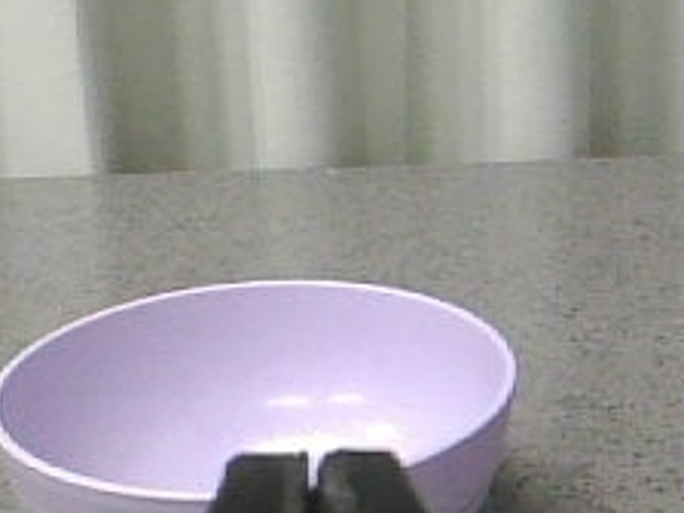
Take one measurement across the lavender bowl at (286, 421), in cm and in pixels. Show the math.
Physical span ≈ 12.4 cm
Endpoints: (14, 485), (514, 368)
Apparent span = √((514 − 14)² + (485 − 368)²) = 514 px
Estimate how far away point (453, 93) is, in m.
0.797
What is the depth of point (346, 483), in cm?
10.9
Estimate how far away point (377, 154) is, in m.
0.805
